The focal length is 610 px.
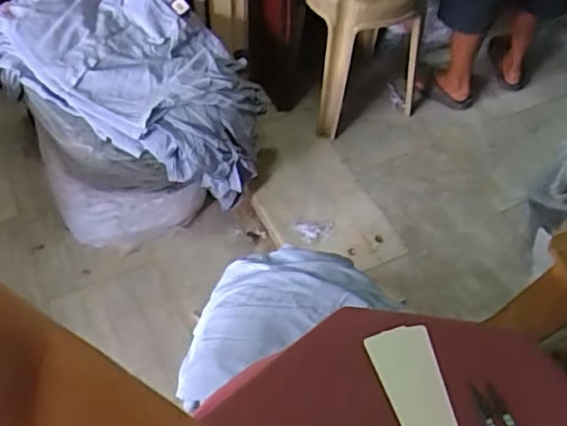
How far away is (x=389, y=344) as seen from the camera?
582mm

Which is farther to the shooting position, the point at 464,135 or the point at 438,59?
the point at 438,59

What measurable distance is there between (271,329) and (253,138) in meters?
0.766

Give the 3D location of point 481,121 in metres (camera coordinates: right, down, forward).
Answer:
(0.618, -0.286, 1.911)

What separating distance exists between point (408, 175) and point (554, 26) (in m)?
0.878

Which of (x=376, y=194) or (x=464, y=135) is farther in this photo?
(x=464, y=135)

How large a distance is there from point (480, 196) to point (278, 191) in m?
0.580

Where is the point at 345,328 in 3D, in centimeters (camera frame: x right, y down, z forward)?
(6.1, 11.3, 60.0)

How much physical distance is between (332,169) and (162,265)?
0.566m

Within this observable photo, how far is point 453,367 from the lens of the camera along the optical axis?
0.564 metres

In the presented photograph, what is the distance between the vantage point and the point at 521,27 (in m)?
1.798

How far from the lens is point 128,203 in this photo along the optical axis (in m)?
1.533

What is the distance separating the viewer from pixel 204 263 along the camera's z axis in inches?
63.08

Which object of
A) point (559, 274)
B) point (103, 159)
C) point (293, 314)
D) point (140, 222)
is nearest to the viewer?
point (293, 314)

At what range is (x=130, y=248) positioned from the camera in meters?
1.617

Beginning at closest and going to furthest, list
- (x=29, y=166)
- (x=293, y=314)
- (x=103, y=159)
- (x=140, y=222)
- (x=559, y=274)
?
(x=293, y=314)
(x=559, y=274)
(x=103, y=159)
(x=140, y=222)
(x=29, y=166)

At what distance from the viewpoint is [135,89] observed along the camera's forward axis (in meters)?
1.394

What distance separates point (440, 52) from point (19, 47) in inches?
52.04

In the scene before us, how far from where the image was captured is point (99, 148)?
139.0 centimetres

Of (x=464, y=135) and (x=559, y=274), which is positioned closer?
(x=559, y=274)

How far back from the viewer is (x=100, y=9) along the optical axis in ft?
4.836

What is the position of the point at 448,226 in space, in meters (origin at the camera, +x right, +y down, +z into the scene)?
(0.443, 0.037, 1.644)

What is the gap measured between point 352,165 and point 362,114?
0.846 feet
